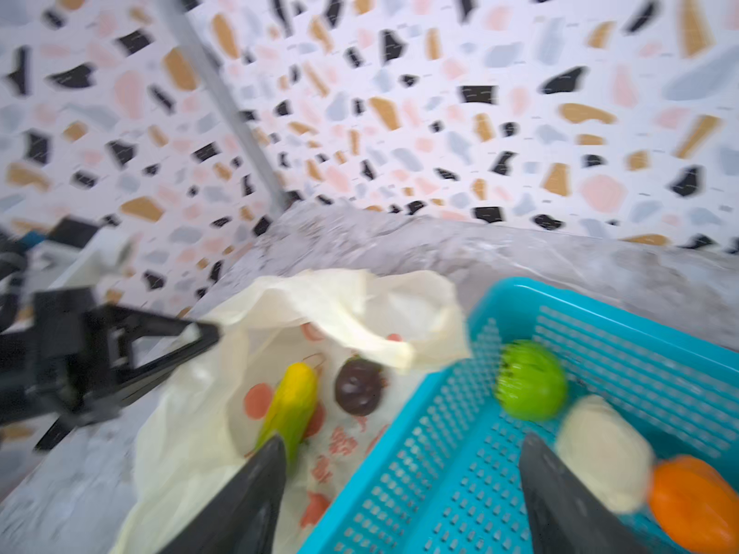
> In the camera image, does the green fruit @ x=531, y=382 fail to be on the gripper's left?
yes
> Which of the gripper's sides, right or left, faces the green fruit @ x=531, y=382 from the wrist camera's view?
right
